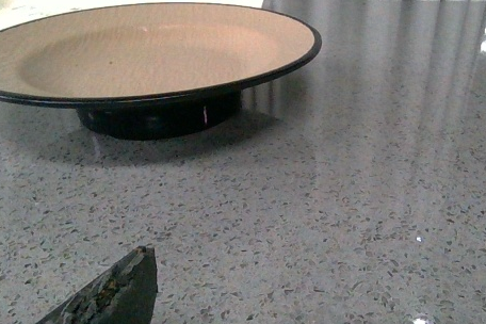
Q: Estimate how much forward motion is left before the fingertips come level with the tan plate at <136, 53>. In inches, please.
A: 10.0
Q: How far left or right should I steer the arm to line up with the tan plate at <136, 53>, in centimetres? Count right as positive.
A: -12.4
